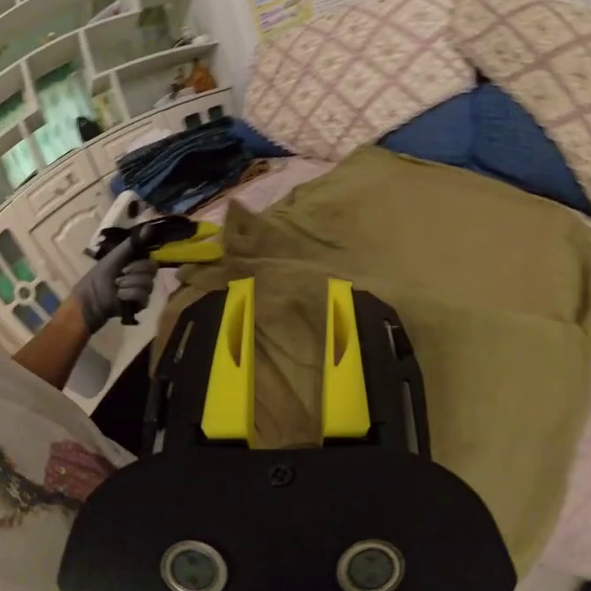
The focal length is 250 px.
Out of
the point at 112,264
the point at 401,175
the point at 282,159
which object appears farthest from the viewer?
the point at 282,159

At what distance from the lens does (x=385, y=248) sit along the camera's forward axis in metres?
0.42

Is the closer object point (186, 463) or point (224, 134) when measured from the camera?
point (186, 463)

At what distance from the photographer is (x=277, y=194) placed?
717 mm

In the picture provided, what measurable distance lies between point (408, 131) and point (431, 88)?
15.5cm

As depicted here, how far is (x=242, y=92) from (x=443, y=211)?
5.508ft

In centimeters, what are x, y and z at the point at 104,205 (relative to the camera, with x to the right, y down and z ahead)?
(-117.5, -53.8, 119.9)

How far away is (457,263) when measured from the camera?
358mm

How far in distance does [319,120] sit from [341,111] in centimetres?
10.1

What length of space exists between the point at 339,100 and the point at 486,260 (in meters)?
0.73

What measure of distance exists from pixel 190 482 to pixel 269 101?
1.26 m

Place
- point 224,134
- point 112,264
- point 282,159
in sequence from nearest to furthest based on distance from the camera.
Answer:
point 112,264
point 224,134
point 282,159

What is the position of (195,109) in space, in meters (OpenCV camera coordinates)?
(-0.670, -1.225, 1.290)

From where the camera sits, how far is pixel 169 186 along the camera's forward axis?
0.75 meters

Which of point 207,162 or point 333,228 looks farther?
point 207,162

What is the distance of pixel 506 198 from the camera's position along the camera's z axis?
439 millimetres

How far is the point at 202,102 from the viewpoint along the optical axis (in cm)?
129.5

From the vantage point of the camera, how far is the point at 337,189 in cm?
61.5

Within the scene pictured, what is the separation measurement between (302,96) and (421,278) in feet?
2.89

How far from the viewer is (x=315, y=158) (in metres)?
0.88

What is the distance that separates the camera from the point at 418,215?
1.572 feet

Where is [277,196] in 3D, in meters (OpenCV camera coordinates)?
(-0.054, -0.295, 0.707)

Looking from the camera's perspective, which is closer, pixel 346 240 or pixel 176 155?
pixel 346 240
